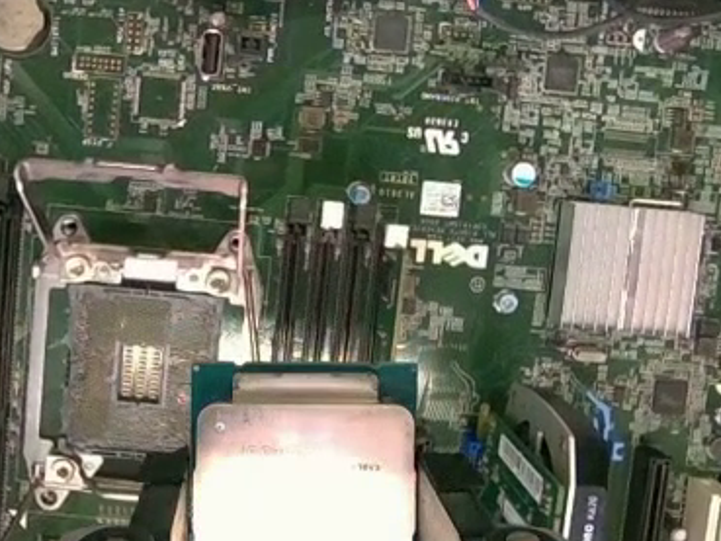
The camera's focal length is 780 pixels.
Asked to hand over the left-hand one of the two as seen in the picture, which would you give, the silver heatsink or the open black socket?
The open black socket.
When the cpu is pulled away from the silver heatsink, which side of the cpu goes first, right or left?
Left.
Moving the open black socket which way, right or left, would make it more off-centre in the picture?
Left.
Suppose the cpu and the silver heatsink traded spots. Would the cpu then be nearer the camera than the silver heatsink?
No.
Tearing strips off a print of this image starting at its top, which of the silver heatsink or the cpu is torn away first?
The silver heatsink.
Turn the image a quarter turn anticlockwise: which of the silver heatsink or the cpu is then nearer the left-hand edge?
The silver heatsink.
